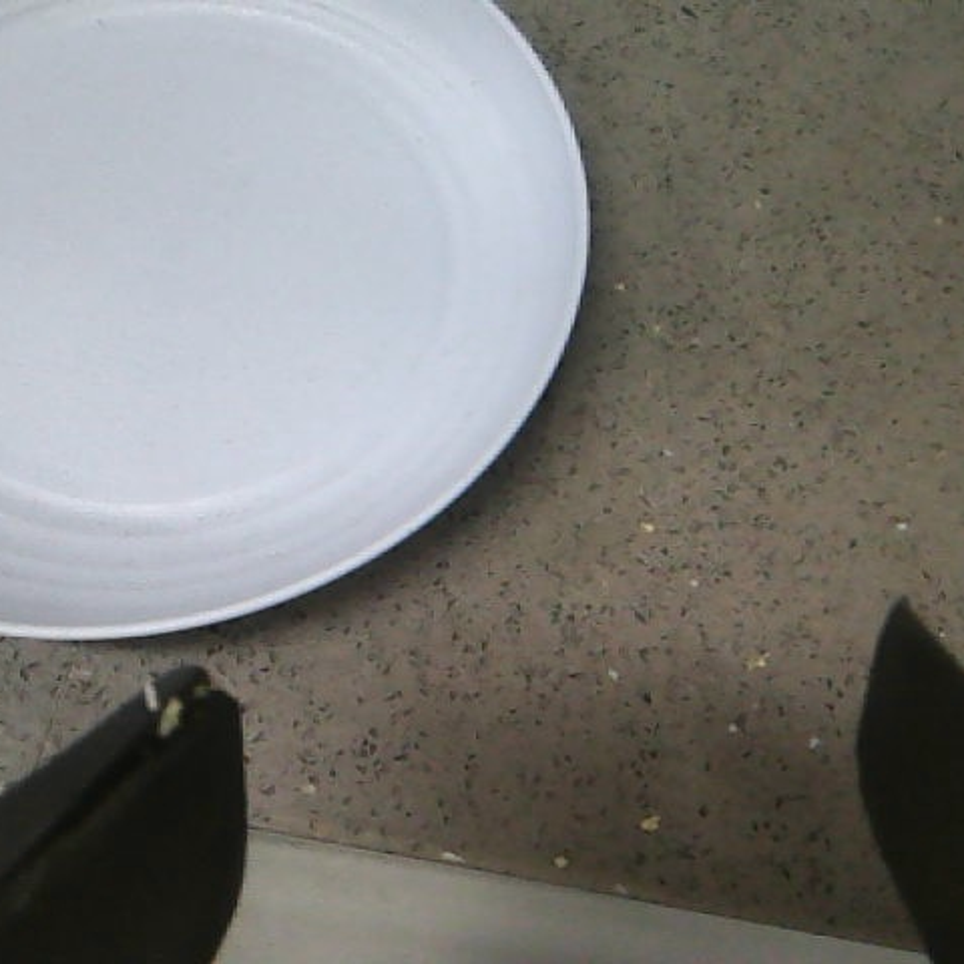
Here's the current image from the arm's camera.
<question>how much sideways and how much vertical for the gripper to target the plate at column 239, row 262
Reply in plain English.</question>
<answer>Before approaching the plate at column 239, row 262, the arm must first move 8.4 centimeters to the left and 2.5 centimeters up.</answer>
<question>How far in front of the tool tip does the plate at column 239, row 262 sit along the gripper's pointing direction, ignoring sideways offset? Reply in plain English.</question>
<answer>Measured along the approach axis, the fingertips are short of the plate at column 239, row 262 by 18.1 centimeters.</answer>
